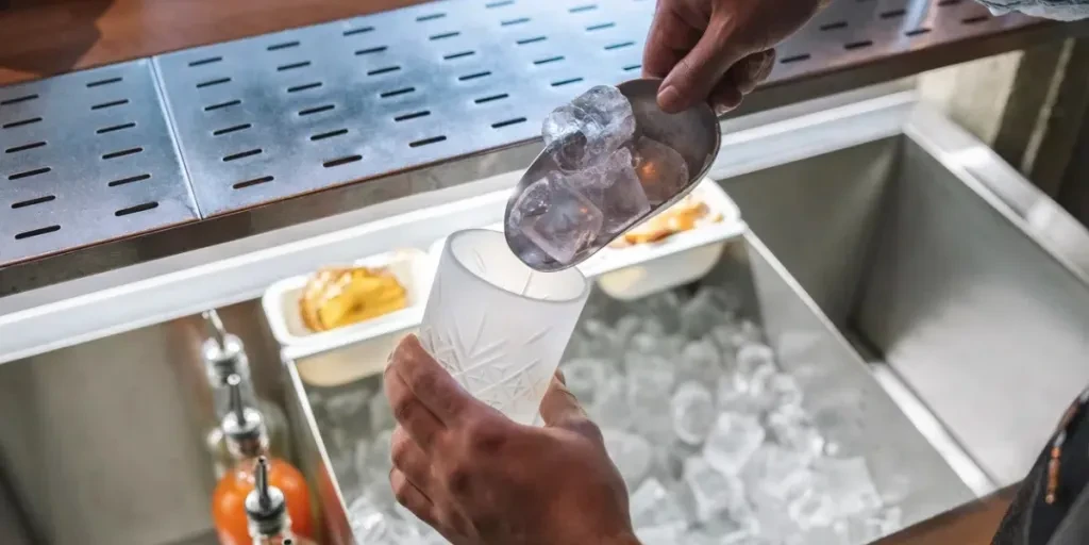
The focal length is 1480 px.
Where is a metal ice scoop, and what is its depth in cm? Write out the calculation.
Pixel: (588, 212)
Endpoints: (509, 246), (713, 114)
Span in the image = √((713 − 509)² + (246 − 114)²) = 243 px
Physical span ≈ 13.6 cm
Depth = focal length × physical span ÷ span in the image = 1480 × 13.6 ÷ 243 = 82.8 cm
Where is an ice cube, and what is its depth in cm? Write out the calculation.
Pixel: (588, 128)
Endpoints: (550, 152), (630, 102)
Span in the image = √((630 − 550)² + (152 − 102)²) = 94 px
Physical span ≈ 5.3 cm
Depth = focal length × physical span ÷ span in the image = 1480 × 5.3 ÷ 94 = 83.4 cm
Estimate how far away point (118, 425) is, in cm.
110.6
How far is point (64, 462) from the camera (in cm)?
109.3
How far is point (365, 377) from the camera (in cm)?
110.4
